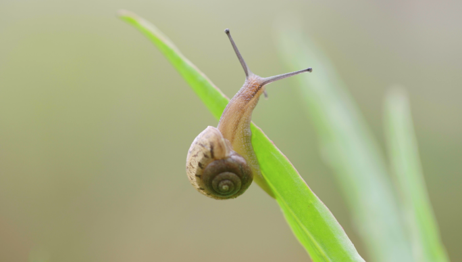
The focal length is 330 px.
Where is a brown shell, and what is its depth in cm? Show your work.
Location: (217, 166)
Edges: (196, 137), (238, 195)
Size in pixels = sqrt((238 - 196)^2 + (195 - 137)^2) = 72 px
Physical size ≈ 1.1 cm
Distance from the camera = focal length * physical size / size in pixels = 330 * 1.1 / 72 = 5.0 cm
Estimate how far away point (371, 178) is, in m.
0.066
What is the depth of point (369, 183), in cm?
6.5
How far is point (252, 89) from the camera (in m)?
0.060
